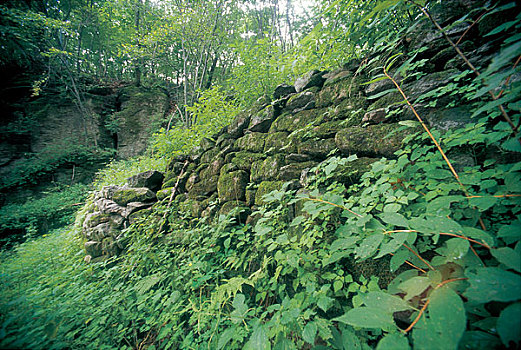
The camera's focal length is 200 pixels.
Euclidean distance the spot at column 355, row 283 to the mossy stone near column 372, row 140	0.8 meters
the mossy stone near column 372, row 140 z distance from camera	1.2 meters
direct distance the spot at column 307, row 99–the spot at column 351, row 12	0.7 meters
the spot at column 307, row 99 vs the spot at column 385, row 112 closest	the spot at column 385, row 112
